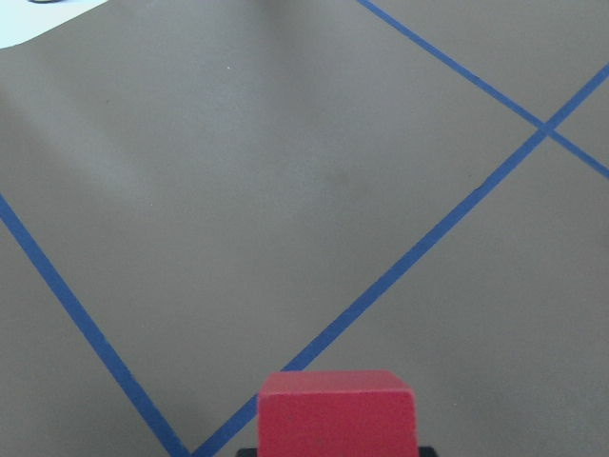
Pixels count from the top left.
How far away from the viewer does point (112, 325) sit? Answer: 31 centimetres.
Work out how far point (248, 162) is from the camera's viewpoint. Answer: 37 centimetres.
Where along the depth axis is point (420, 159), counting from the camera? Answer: 38 centimetres.
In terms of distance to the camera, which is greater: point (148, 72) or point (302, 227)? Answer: Point (148, 72).
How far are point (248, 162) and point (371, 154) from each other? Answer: 11 centimetres.
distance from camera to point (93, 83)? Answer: 40 centimetres.
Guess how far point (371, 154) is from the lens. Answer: 38 centimetres.
